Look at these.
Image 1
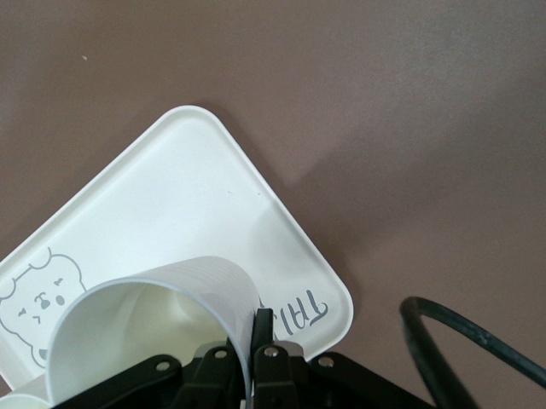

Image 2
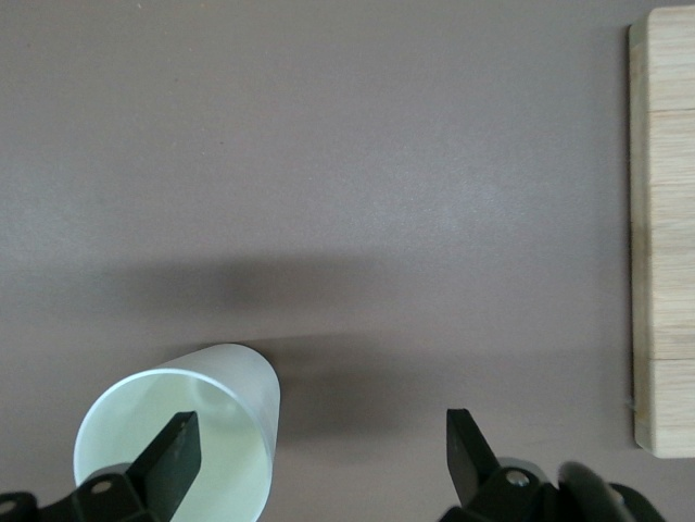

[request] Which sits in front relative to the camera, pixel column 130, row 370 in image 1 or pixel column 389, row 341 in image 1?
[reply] pixel column 130, row 370 in image 1
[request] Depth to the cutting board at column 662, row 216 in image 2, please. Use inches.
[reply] 8.6 inches
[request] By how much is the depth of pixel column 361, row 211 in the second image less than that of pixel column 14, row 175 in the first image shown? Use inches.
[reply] 2.5 inches
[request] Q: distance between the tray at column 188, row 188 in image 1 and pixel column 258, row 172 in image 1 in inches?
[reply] 2.4 inches
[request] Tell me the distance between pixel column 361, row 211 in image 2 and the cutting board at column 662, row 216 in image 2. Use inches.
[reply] 6.3 inches
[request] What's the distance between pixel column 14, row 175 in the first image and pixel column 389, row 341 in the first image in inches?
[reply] 14.0 inches
